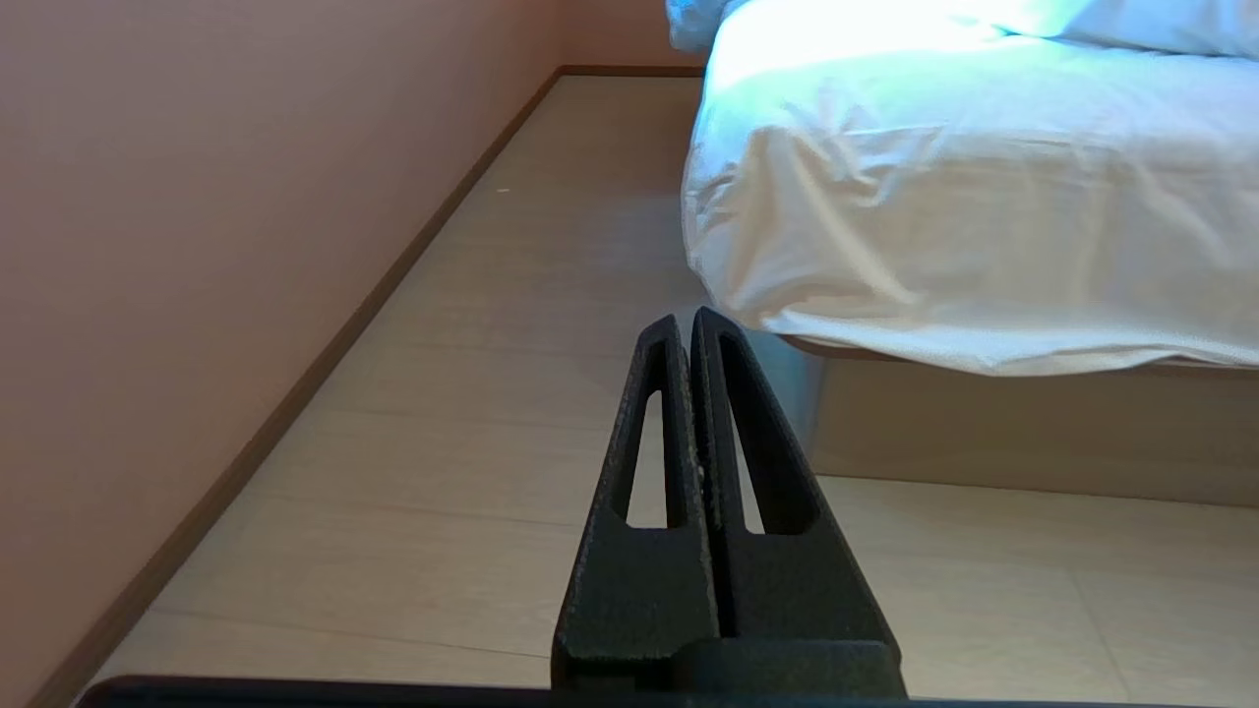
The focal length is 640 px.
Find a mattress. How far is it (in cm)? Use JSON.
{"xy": [972, 190], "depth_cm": 65.0}
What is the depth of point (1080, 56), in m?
0.708
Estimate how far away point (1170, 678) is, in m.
0.735
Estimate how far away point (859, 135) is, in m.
0.654
